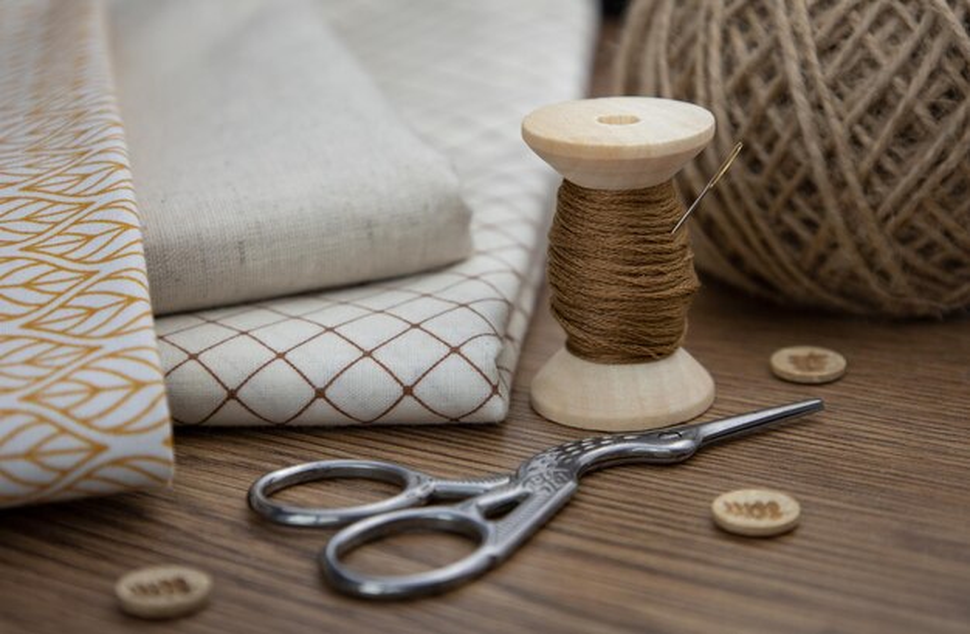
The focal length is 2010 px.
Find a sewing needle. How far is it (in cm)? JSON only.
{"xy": [710, 185], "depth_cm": 39.8}
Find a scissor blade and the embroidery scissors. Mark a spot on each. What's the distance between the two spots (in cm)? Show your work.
Scissor blade: pixel (753, 422), depth ~ 38.4 cm
Embroidery scissors: pixel (481, 496), depth ~ 35.1 cm
Gap across the image ~ 5.3 cm
Depth gap = 38.4 - 35.1 = 3.3 cm
Total distance = sqrt(gap across the image**2 + depth gap**2) = sqrt(5.3**2 + 3.3**2) = 6.2 cm
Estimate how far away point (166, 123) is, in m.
0.470
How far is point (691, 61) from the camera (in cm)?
42.8
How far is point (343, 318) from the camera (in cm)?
40.5
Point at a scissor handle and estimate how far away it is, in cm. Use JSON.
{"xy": [337, 470], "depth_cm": 36.7}
